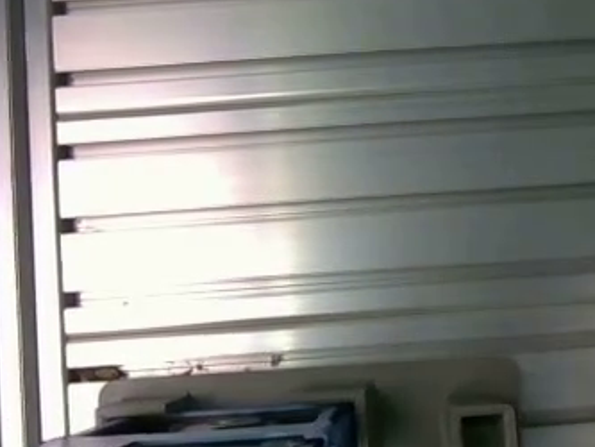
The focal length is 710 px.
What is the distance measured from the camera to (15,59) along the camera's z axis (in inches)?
16.26

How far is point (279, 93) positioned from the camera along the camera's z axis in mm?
392

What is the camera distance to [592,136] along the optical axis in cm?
36.7

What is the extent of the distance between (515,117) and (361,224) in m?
0.10

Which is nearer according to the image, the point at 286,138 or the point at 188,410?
the point at 188,410

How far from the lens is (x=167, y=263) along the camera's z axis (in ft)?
1.27

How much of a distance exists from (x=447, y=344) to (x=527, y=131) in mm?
123

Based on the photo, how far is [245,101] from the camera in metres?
0.39

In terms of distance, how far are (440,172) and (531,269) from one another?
7.1cm

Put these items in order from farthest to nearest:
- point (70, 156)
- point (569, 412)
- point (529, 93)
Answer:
point (70, 156)
point (529, 93)
point (569, 412)

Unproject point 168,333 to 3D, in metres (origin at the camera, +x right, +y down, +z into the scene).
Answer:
(-0.067, 0.059, 0.384)

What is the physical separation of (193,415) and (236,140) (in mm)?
146

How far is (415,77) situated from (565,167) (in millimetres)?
94

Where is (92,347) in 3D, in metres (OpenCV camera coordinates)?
(-0.107, 0.066, 0.389)

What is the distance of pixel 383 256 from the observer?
37.4cm

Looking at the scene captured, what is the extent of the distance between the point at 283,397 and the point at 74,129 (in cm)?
18.2

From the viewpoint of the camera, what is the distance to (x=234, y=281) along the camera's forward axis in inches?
15.07

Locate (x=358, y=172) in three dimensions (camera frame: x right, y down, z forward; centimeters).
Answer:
(3.3, -2.7, 38.1)

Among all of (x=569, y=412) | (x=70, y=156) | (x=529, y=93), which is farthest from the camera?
(x=70, y=156)

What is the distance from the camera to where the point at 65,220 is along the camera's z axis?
1.311ft

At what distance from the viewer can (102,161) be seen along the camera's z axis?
1.312 feet

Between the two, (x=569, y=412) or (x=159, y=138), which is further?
(x=159, y=138)
